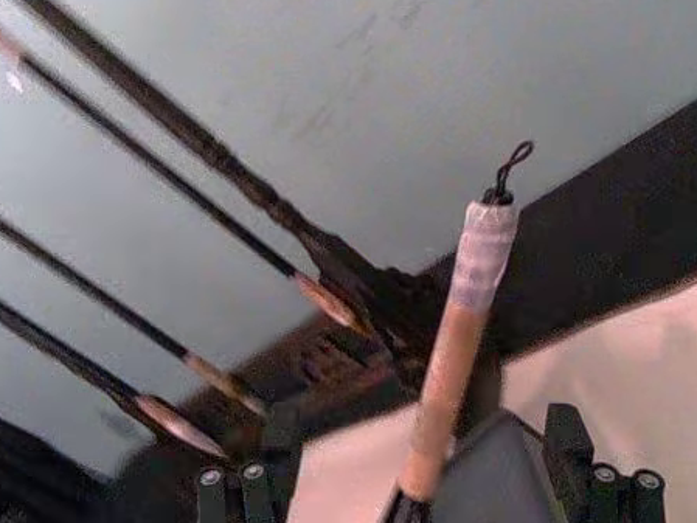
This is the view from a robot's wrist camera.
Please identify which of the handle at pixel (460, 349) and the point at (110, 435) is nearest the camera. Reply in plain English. Of the handle at pixel (460, 349) and the point at (110, 435), the one in front from the camera's view is the handle at pixel (460, 349).
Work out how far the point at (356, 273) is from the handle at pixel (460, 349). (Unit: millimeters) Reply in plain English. Measured point to point, the point at (356, 273) and the handle at pixel (460, 349) are 125 mm apart.
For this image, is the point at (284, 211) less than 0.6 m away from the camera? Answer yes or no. Yes
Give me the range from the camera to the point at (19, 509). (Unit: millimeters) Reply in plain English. Measured from the camera, the point at (19, 509) is 1031 mm away.
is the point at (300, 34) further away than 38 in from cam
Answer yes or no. No
